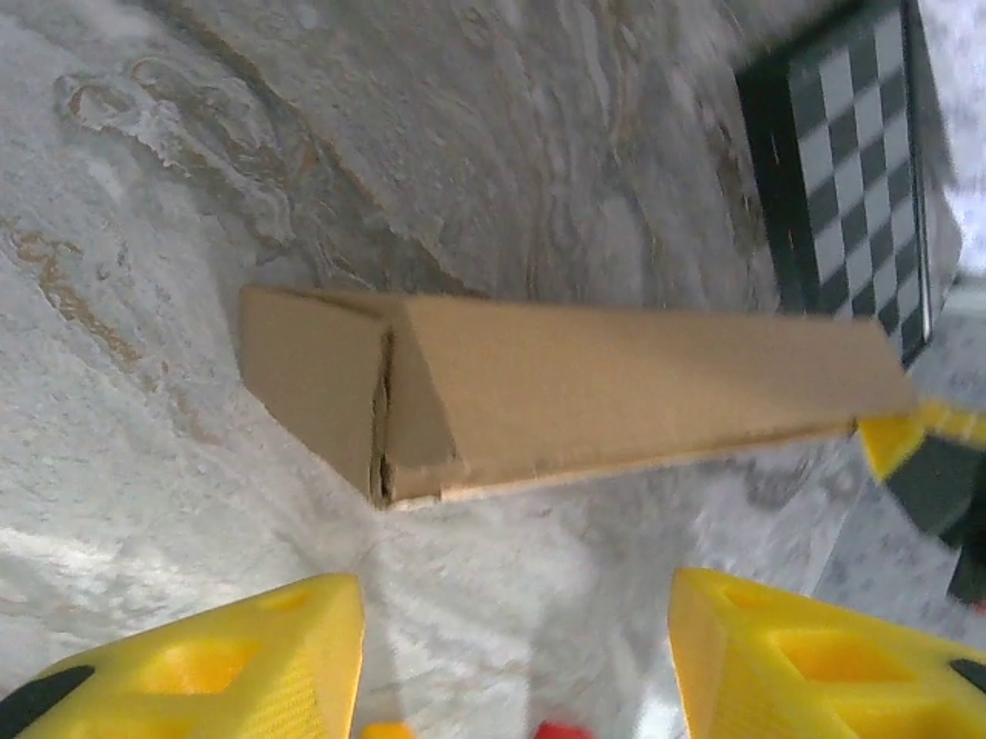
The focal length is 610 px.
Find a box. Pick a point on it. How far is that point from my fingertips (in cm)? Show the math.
Where the fingertips would meet: pixel (509, 597), depth ≈ 9.3 cm
Box: pixel (617, 385), depth ≈ 18.9 cm
Ahead = object depth - fingertip depth = 18.9 - 9.3 = 9.6 cm
Right of the fingertips ≈ 3.5 cm
Down from the fingertips ≈ -3.0 cm
Distance = sqrt(ahead^2 + right^2 + down^2) = sqrt(9.6^2 + 3.5^2 + (-3.0)^2) = 10.6 cm
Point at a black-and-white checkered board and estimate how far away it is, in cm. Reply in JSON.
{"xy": [855, 154], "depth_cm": 48.9}
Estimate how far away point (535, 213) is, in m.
0.372
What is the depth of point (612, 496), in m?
0.465
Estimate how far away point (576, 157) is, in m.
0.381
